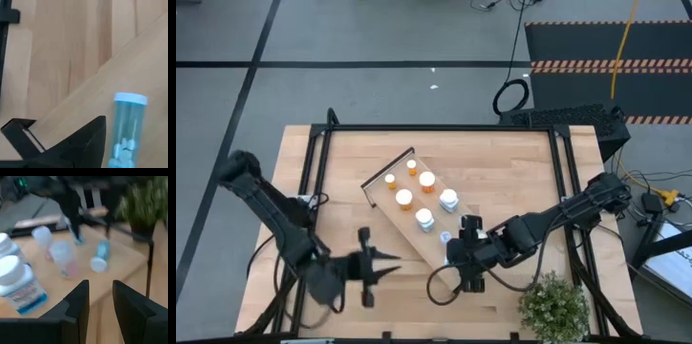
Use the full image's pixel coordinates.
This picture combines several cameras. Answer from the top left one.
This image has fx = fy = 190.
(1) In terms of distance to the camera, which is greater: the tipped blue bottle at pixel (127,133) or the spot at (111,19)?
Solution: The spot at (111,19)
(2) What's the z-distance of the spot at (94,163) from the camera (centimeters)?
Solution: 7.9 cm
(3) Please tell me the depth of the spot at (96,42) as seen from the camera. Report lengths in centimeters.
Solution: 32.9 cm
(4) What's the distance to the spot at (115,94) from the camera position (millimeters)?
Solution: 158 mm
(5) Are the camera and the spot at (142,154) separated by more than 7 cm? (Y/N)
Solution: Y
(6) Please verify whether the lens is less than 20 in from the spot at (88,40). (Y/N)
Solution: Y
